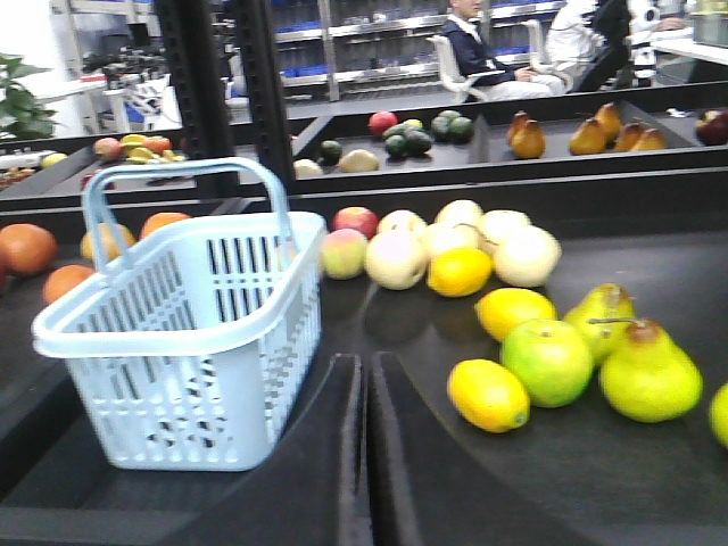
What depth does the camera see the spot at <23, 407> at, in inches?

19.4 inches.

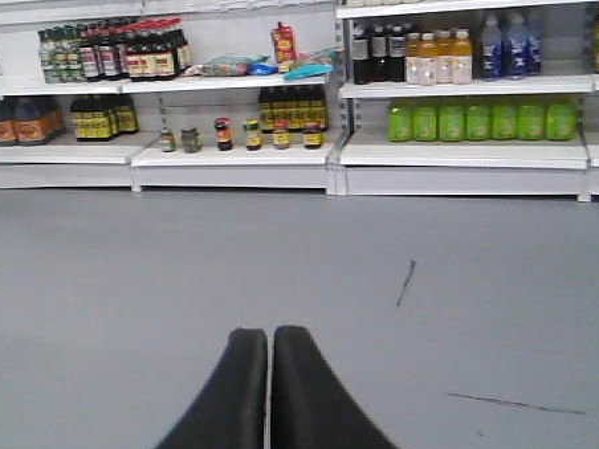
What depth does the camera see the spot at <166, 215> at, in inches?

101.5 inches.

